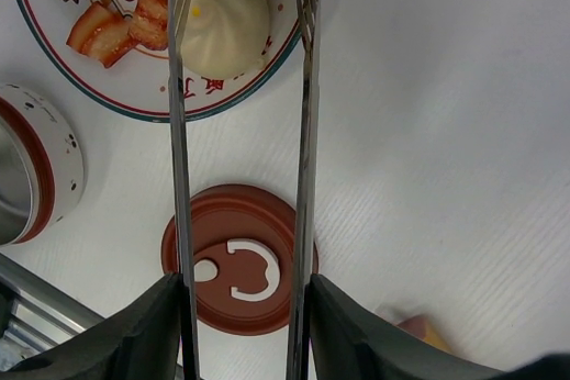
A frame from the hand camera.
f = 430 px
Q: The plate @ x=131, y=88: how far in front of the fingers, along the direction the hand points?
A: 16.7 centimeters ahead.
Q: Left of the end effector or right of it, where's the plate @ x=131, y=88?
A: Left, that's it.
